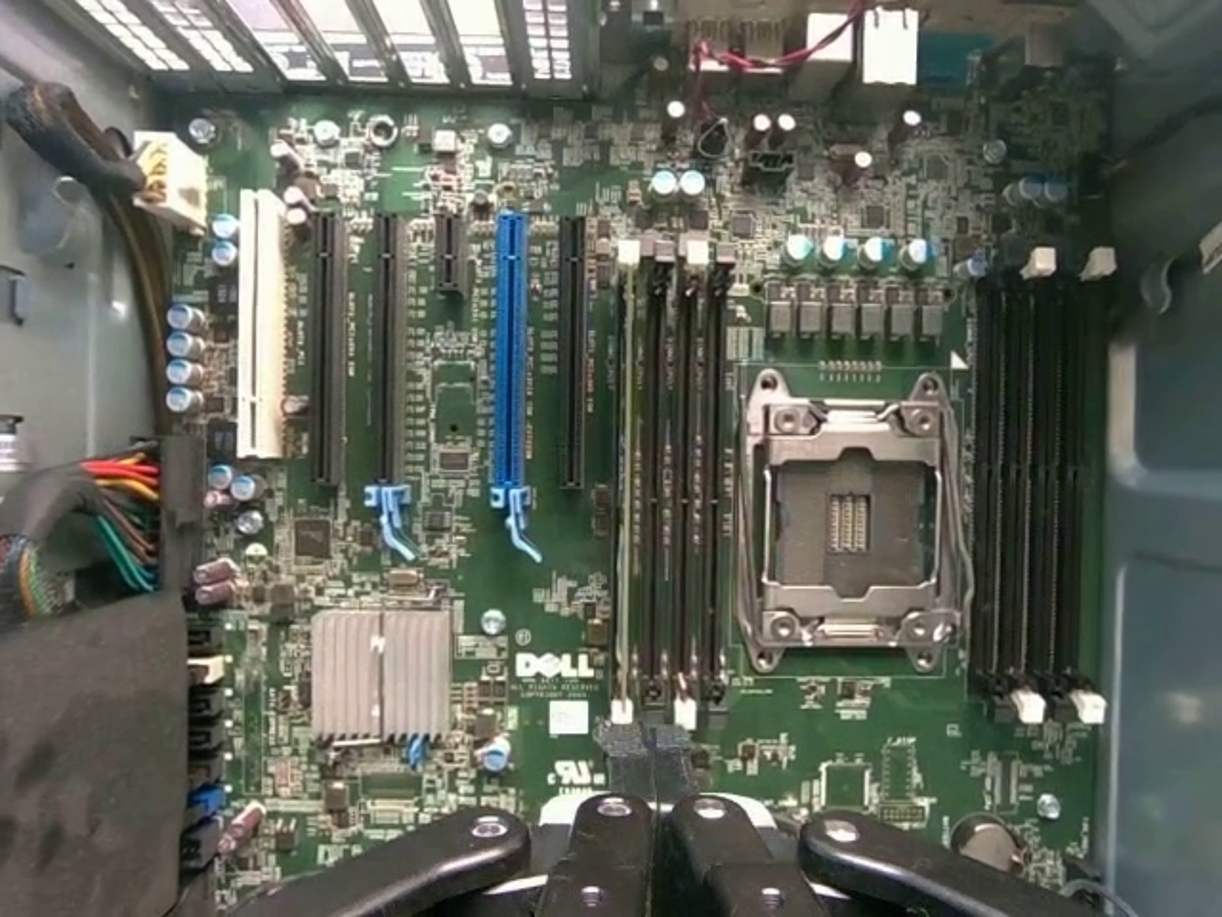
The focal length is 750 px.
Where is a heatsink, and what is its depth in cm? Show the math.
Position in the image: (379, 658)
Endpoints: (314, 675), (449, 675)
Size in the image = 449 - 314 = 135 px
True size ≈ 4.4 cm
Distance from the camera = focal length · true size / size in the image = 750 · 4.4 / 135 = 24.4 cm
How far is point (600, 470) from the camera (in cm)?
25.7
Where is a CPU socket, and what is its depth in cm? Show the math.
Position in the image: (842, 501)
Endpoints: (848, 400), (848, 648)
Size in the image = 648 - 400 = 248 px
True size ≈ 8.4 cm
Distance from the camera = focal length · true size / size in the image = 750 · 8.4 / 248 = 25.4 cm
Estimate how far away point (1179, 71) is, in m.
0.225
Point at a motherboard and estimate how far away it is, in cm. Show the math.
Position in the image: (608, 425)
Endpoints: (209, 495), (1089, 475)
Size in the image = √((1089 - 209)² + (495 - 475)²) = 880 px
True size ≈ 29.7 cm
Distance from the camera = focal length · true size / size in the image = 750 · 29.7 / 880 = 25.3 cm
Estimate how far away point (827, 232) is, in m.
0.258
